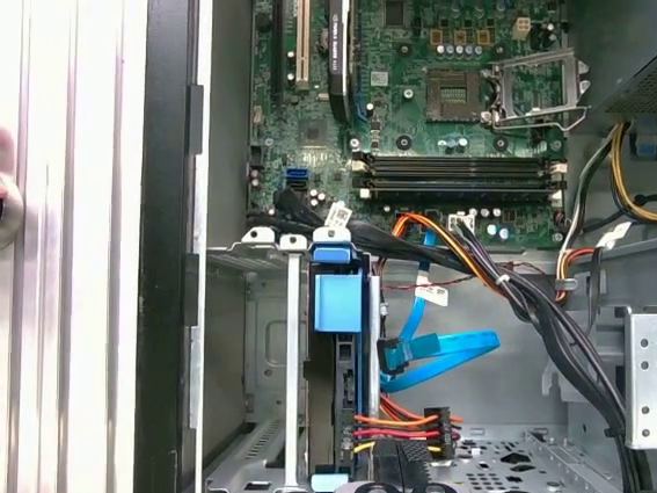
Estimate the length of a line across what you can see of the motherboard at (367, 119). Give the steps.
Physical span ≈ 23.3 cm
Opposite edges: (252, 116), (560, 125)
Span in pixels = √((560 − 252)² + (125 − 116)²) = 308 px
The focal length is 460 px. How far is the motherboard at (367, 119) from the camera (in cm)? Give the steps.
Depth = focal length × physical span ÷ span in pixels = 460 × 23.3 ÷ 308 = 34.8 cm
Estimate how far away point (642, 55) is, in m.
0.27
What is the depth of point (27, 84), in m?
0.38
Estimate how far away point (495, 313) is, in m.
0.37
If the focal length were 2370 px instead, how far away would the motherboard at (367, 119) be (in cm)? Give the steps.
Depth = focal length × physical span ÷ span in pixels = 2370 × 23.3 ÷ 308 = 179.3 cm
